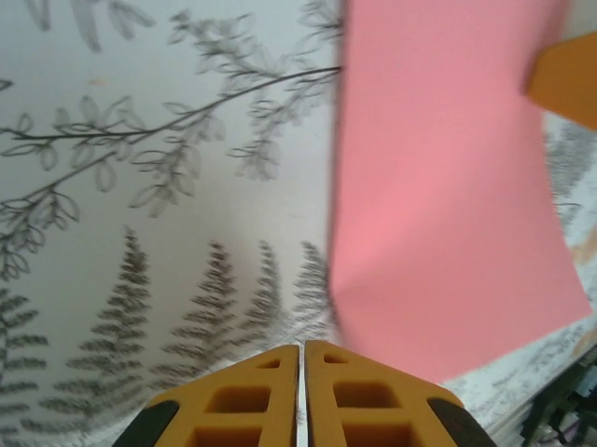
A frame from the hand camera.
(1) camera to the point at (x=281, y=331) longer than camera to the point at (x=83, y=223)? (yes/no)
Solution: yes
(2) Estimate the distance between the camera and the point at (x=62, y=180).
Solution: 0.06 m
(3) How far apart are the point at (x=62, y=180) and the point at (x=372, y=334) in real space, point to point?
Solution: 0.11 m
(4) Which of these two is further from the camera: the point at (x=372, y=334), the point at (x=316, y=74)?
Solution: the point at (x=372, y=334)
(5) What's the straight distance from the point at (x=47, y=403) over to the point at (x=316, y=74)?
Solution: 0.09 m
(6) Let me know the depth of the point at (x=29, y=314).
Solution: 0.07 m
